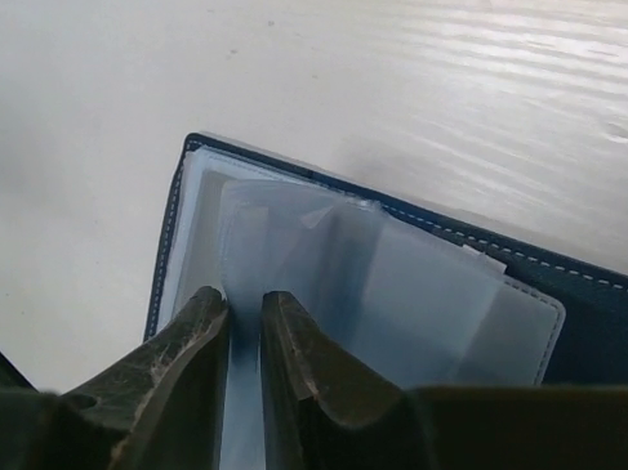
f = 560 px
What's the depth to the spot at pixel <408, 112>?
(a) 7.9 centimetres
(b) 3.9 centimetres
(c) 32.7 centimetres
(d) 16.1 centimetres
d
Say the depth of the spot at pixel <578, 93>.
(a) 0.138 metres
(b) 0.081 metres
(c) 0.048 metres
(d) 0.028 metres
a
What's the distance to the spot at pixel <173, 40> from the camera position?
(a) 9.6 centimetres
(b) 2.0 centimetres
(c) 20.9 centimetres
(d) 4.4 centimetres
c
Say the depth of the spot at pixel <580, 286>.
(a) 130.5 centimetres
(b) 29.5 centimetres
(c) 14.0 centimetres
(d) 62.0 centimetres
c
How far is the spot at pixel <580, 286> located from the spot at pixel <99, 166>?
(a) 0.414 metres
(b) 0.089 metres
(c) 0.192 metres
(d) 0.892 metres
c
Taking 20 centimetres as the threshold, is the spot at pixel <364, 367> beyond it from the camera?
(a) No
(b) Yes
a
